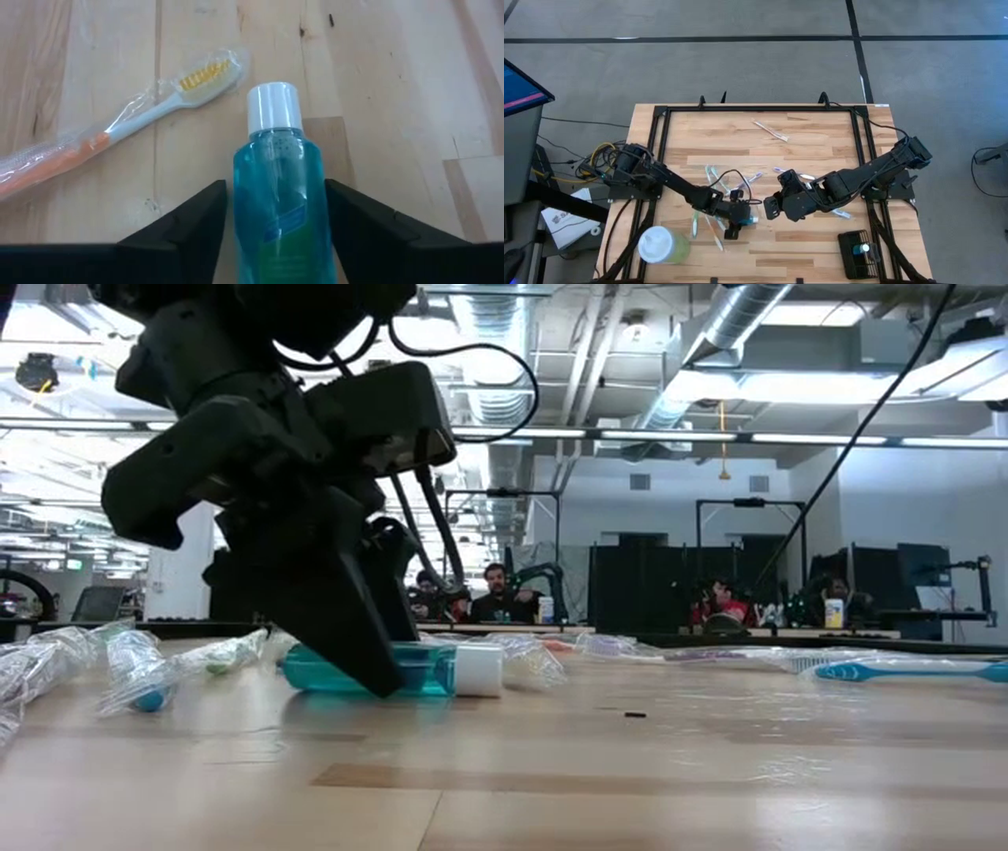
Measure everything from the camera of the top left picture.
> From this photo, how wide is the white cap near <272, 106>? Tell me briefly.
Approximately 21 mm.
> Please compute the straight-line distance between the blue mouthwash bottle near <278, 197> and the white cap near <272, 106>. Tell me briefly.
35 mm or so.
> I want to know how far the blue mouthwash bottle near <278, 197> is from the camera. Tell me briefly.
87 mm.
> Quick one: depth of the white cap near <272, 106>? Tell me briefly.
Maybe 99 mm.
